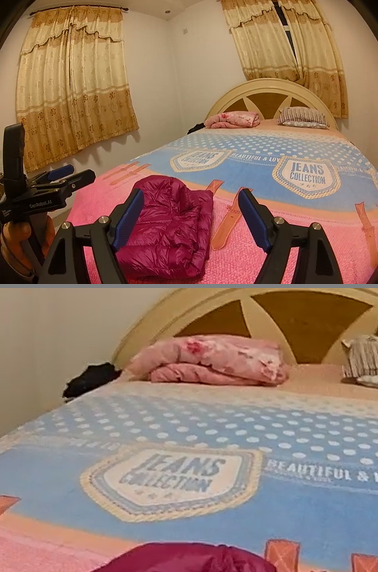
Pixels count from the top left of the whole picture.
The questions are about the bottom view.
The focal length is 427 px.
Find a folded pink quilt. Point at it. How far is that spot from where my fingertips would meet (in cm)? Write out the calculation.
Where the fingertips would meet: at (218, 568), depth ≈ 13.1 cm
Folded pink quilt: at (212, 359), depth ≈ 148.1 cm
Ahead = object depth - fingertip depth = 148.1 - 13.1 = 135.0 cm
Right of the fingertips ≈ -2.4 cm
Down from the fingertips ≈ -37.8 cm
Straight-line distance = √(ahead² + right² + down²) = √(135.0² + (-2.4)² + (-37.8)²) = 140.2 cm
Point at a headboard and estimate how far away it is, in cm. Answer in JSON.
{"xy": [302, 290], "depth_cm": 182.6}
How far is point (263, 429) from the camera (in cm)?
104.1
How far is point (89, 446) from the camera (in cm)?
91.5
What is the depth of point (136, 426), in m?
1.053
